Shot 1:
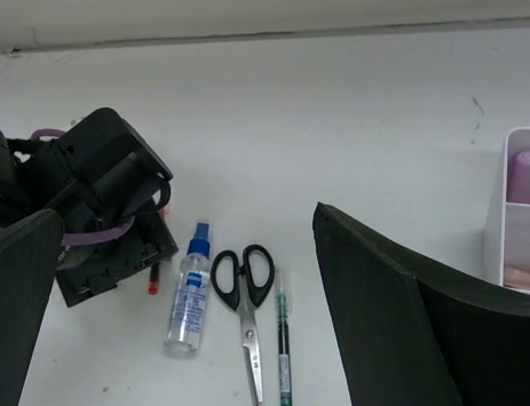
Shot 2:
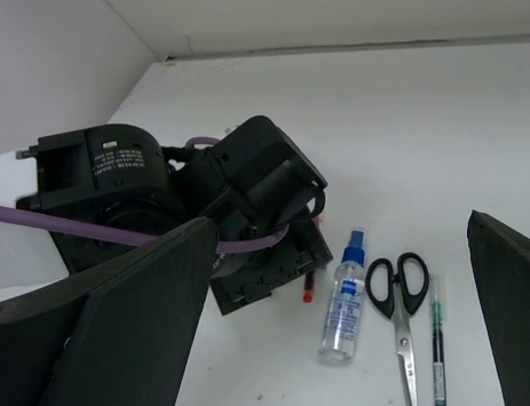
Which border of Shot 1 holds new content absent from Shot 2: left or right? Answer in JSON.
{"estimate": "right"}

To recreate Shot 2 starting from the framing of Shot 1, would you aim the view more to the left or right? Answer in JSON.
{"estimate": "left"}

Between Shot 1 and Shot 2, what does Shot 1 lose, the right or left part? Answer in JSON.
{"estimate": "left"}

